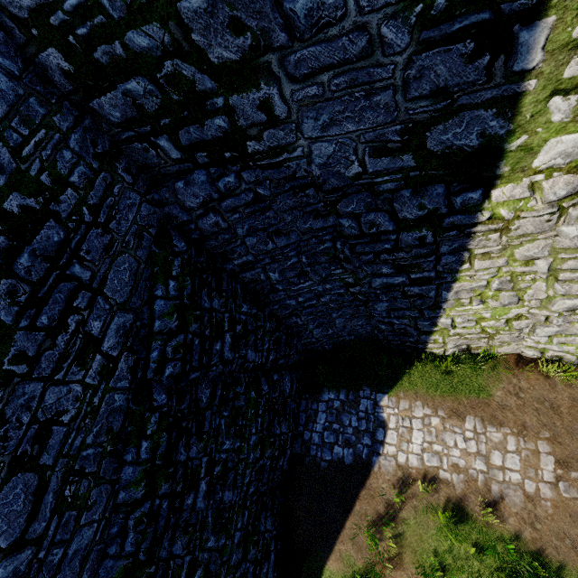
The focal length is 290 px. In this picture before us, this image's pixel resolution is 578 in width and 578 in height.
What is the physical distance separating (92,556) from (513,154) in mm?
8980

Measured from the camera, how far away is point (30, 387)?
13.2 ft

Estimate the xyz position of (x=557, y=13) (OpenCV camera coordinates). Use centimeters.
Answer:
(250, -256, 269)

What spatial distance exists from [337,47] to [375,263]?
4.01 metres

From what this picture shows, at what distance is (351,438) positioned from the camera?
336 inches

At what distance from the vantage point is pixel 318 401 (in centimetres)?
936

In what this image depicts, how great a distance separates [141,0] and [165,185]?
2.93 metres

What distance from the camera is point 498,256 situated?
5.49m

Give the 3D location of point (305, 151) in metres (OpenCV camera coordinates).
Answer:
(0.26, -2.18, 4.57)

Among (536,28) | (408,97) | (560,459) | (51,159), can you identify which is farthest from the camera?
(560,459)

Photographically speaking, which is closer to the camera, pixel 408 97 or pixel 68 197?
pixel 408 97

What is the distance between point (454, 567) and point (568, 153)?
28.7 ft

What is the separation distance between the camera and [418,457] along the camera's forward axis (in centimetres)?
773

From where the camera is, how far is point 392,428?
8.25m

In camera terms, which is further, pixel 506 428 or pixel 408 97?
pixel 506 428

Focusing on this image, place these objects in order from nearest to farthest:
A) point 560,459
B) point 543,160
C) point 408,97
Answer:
point 408,97 → point 543,160 → point 560,459

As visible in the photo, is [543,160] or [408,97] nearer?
[408,97]

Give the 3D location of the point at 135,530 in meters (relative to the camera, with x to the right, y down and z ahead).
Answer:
(-2.77, 4.37, 5.22)

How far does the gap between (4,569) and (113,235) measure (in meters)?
4.85

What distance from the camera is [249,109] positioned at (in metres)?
4.11

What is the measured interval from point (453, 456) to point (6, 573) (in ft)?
28.8

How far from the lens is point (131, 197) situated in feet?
17.8

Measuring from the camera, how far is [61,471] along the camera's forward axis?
439 centimetres
